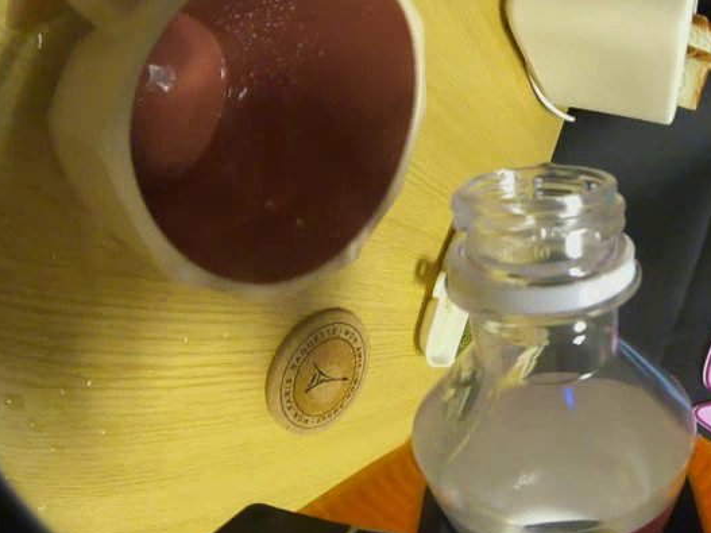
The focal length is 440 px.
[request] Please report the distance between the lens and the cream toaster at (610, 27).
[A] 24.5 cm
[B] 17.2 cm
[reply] [A]
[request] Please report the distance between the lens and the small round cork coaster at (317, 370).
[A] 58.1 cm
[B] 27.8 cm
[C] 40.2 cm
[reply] [B]
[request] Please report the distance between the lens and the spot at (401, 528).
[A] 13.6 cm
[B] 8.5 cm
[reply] [B]
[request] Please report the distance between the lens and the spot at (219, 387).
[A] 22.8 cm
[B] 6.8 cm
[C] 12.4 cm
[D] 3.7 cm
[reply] [A]
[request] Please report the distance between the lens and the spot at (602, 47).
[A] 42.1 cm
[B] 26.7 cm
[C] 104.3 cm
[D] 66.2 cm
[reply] [B]
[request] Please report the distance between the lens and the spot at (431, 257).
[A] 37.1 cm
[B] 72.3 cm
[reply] [A]
